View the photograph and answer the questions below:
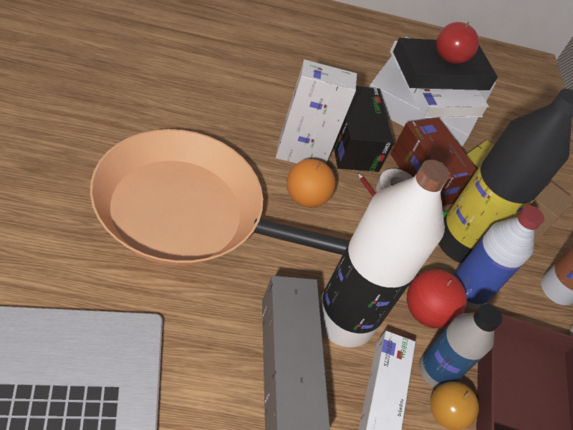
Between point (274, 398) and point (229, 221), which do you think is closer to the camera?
point (274, 398)

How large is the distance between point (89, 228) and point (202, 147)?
21.2 centimetres

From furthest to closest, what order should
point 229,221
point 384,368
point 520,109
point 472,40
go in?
point 520,109
point 472,40
point 229,221
point 384,368

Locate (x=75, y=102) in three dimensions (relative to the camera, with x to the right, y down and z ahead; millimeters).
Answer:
(-335, -179, 1028)

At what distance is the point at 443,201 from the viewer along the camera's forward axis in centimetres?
105.7

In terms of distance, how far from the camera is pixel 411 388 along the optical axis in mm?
852

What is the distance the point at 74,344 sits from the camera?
2.536 feet

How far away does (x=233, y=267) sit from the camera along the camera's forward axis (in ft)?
2.968

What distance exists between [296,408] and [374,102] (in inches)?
21.83

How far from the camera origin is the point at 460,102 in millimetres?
1129

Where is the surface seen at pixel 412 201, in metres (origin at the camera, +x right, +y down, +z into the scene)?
(0.131, -0.014, 0.672)

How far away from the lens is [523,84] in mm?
1340

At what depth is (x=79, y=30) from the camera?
3.717 feet

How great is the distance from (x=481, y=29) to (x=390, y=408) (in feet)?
3.068

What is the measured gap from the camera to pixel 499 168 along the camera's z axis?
867 mm

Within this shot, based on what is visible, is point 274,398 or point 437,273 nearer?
point 274,398

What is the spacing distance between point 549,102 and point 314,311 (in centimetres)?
79.6

